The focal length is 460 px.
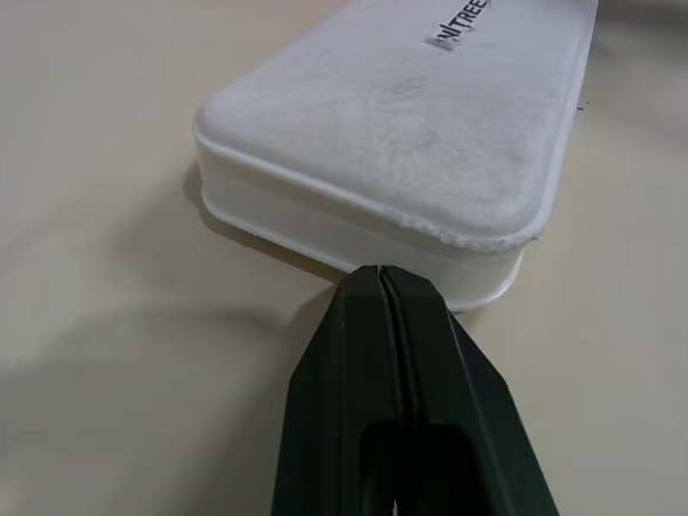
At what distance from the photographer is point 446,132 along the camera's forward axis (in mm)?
102

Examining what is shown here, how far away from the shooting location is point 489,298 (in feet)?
0.333

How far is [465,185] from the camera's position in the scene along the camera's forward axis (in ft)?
0.293

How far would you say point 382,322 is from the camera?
0.068 meters

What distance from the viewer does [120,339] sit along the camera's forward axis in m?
0.096

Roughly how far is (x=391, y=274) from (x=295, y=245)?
0.105 ft

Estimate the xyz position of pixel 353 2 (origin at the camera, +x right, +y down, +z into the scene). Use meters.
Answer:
(0.003, -0.084, 0.149)

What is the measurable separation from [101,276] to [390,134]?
7.4cm

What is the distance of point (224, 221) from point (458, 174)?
2.43 inches

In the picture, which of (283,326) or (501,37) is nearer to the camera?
(283,326)

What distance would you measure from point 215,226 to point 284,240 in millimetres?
22

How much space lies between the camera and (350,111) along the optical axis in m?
0.103

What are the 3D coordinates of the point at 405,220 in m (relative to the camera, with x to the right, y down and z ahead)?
(0.012, -0.007, 0.088)

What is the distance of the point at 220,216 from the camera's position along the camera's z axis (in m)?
0.112

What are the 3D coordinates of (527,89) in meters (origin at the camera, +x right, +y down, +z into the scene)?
(0.049, -0.045, 0.121)

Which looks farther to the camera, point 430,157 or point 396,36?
point 396,36

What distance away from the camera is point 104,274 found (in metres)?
0.107

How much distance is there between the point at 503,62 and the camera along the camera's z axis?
0.130 metres

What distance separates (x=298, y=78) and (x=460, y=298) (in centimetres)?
6.5

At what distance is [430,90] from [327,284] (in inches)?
2.15

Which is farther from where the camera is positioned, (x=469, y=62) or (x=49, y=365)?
(x=469, y=62)
